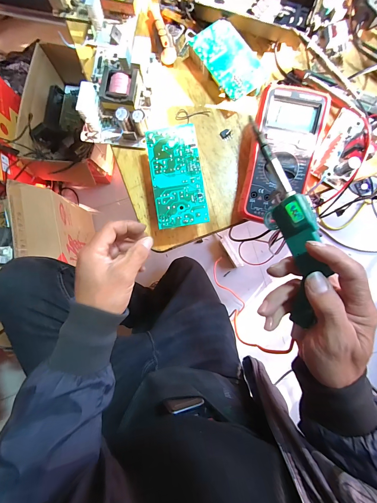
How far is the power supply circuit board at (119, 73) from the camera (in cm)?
38.8
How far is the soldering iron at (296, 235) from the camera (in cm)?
25.1
